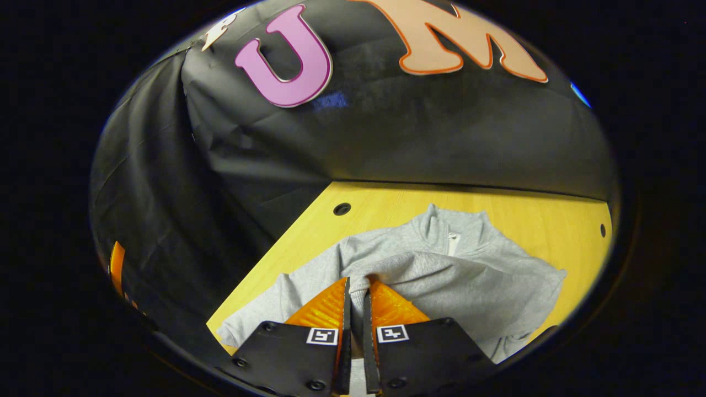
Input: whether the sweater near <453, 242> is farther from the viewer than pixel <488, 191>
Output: Nope.
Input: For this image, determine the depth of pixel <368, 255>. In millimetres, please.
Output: About 349 millimetres.
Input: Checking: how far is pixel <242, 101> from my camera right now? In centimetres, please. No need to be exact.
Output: 37 centimetres.
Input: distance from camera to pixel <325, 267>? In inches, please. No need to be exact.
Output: About 13 inches from the camera.
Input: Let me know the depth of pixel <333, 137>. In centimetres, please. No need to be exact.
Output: 43 centimetres from the camera.
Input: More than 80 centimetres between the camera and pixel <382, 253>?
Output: Nope.
